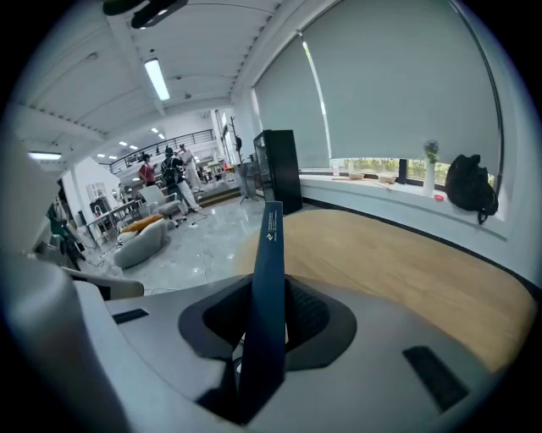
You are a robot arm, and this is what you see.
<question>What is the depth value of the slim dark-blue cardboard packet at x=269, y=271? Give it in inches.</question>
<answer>The slim dark-blue cardboard packet at x=269, y=271 appears at a camera distance of 3.6 inches.</answer>
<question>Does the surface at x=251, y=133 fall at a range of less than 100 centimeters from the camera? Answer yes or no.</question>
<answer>No.</answer>
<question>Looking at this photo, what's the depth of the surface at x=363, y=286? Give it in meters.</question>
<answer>The surface at x=363, y=286 is at a depth of 0.199 meters.</answer>
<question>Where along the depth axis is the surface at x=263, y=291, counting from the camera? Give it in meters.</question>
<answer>The surface at x=263, y=291 has a depth from the camera of 0.082 meters.</answer>
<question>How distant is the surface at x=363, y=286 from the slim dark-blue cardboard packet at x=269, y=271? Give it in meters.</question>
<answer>A string stretched from the slim dark-blue cardboard packet at x=269, y=271 to the surface at x=363, y=286 would measure 0.236 meters.</answer>
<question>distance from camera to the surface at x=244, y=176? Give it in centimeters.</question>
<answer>The surface at x=244, y=176 has a depth from the camera of 242.3 centimeters.</answer>
